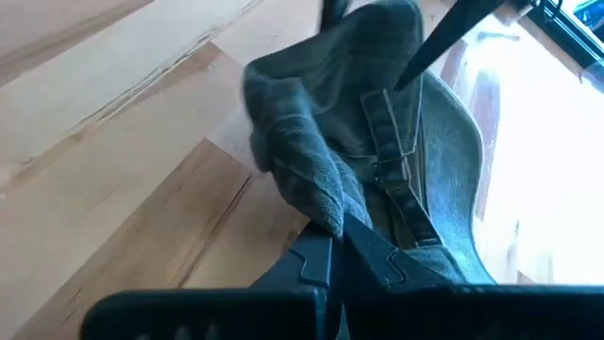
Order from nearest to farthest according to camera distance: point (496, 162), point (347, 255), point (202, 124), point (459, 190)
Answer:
point (347, 255) → point (202, 124) → point (459, 190) → point (496, 162)

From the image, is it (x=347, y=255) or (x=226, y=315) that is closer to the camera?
(x=226, y=315)

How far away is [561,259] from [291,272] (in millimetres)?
343

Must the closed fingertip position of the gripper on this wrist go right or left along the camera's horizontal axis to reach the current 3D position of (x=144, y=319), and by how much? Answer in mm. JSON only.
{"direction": "left", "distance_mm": 29}

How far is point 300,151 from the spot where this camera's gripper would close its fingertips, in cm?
3.0

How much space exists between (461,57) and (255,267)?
340 mm

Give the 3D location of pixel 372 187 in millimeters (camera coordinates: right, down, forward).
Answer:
(37, 8, 181)

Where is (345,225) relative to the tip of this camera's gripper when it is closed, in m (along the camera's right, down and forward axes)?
(0.000, -0.003, -0.017)

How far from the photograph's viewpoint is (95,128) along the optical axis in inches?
6.34

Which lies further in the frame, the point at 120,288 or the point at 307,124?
the point at 120,288

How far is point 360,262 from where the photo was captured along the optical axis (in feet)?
0.236

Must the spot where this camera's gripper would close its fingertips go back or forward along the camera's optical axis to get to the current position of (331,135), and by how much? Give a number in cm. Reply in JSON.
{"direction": "forward", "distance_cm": 5.6}

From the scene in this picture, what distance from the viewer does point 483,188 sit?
0.930 ft

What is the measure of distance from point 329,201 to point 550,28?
62.3cm

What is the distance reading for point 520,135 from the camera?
0.350 meters

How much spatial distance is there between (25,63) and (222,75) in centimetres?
10.2

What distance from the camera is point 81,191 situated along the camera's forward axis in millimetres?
148

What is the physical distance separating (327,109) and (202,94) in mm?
87

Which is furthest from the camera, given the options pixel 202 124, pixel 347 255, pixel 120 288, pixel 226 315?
pixel 202 124

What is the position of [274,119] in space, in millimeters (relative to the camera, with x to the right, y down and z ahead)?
(-14, -21, 119)

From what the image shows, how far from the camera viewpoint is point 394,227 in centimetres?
17.9

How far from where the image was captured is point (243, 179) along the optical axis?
186 millimetres

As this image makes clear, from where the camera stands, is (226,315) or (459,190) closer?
(226,315)

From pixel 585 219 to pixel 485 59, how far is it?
0.219 metres

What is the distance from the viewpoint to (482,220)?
10.47 inches

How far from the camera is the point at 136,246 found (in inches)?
5.88

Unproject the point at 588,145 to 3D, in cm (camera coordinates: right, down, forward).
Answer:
(38.4, -3.8, 41.9)
